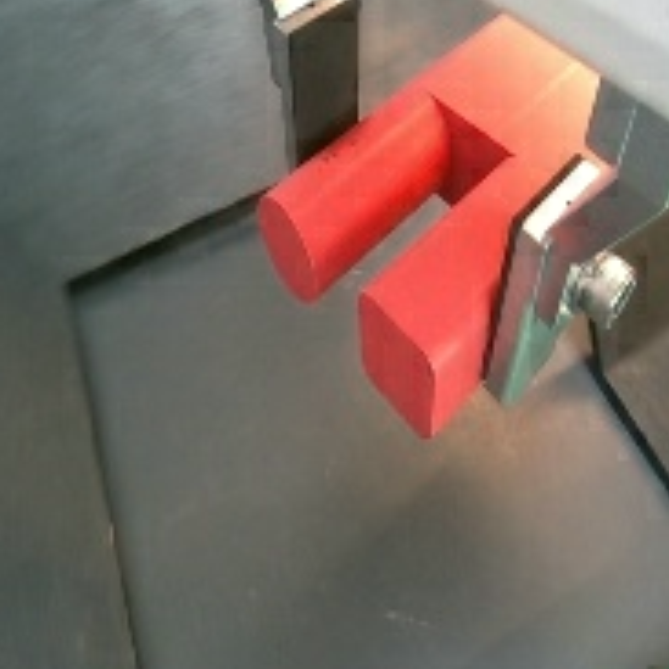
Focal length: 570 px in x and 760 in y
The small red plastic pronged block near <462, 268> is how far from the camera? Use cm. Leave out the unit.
13.3
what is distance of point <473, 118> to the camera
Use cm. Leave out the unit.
16.2
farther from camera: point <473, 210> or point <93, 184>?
point <93, 184>
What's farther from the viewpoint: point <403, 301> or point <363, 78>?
point <363, 78>
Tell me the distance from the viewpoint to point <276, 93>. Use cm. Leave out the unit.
29.9
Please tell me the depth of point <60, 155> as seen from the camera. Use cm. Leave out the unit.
27.7
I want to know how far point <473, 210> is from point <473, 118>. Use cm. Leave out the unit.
3.0
